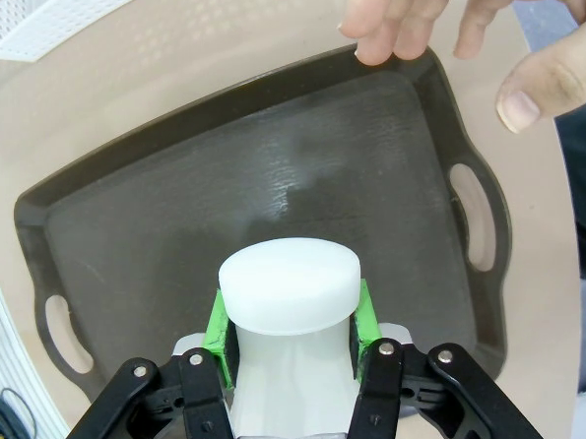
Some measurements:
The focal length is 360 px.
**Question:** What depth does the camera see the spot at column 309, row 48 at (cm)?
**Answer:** 25.1

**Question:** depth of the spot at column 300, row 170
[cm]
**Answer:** 26.1

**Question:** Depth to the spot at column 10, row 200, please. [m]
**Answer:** 0.295

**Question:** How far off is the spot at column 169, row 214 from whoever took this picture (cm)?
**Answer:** 27.5

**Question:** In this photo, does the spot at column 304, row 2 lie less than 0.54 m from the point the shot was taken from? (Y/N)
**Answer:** Y

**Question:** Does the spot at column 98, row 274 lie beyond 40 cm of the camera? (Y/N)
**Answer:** N

